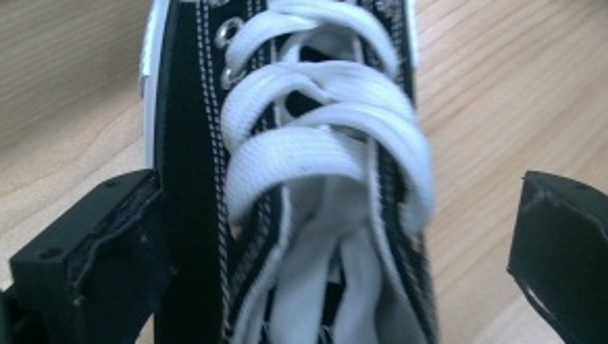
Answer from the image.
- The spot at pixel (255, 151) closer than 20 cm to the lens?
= Yes.
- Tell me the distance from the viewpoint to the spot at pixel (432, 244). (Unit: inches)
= 6.4
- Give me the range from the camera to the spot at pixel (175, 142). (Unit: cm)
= 10.7
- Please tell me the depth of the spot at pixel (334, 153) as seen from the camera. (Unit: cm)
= 9.7
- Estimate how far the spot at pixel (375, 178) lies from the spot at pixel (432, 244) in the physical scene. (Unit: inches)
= 3.1
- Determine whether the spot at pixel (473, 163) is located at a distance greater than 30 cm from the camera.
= No.
